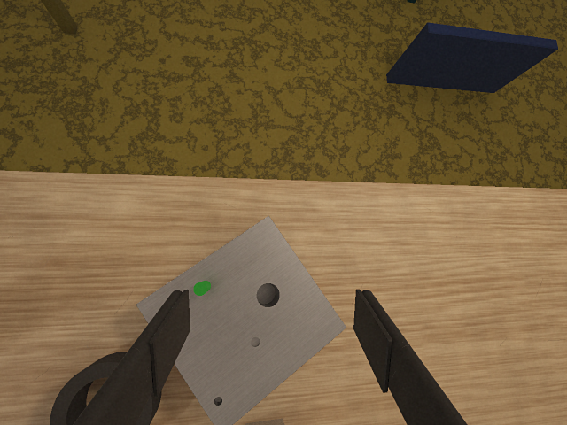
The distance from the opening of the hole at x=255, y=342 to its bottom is 0.2 inches.
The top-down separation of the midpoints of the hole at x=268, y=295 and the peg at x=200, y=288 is 3.3 inches.
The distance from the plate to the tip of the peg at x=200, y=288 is 2.5 inches.
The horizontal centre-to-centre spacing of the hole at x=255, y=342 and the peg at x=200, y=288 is 3.8 inches.
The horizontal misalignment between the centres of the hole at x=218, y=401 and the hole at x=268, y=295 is 5.4 inches.
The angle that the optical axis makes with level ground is 75 deg.
